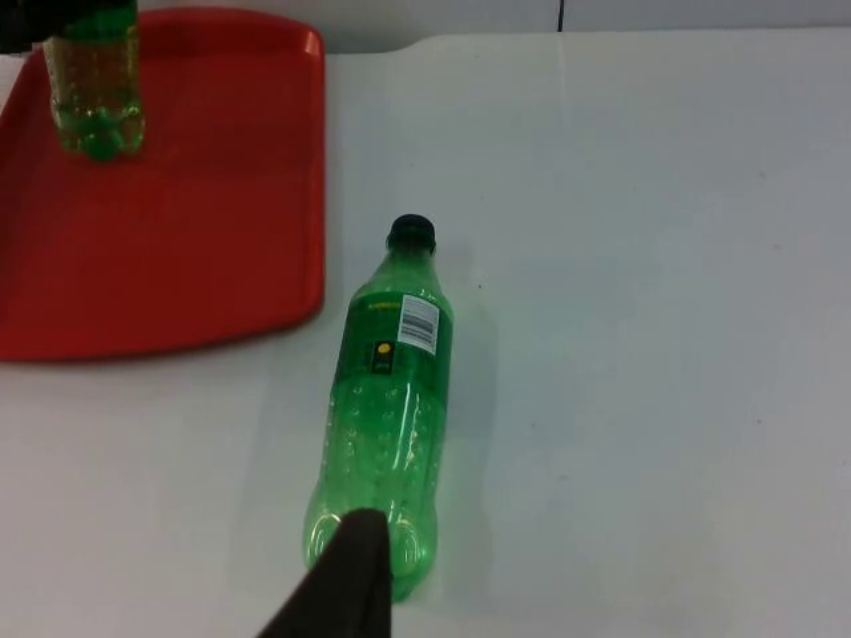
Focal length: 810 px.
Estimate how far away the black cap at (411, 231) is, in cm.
52.7
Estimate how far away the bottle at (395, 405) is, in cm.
42.3
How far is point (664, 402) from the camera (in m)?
0.47
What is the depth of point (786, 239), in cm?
54.7
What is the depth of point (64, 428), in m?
0.47
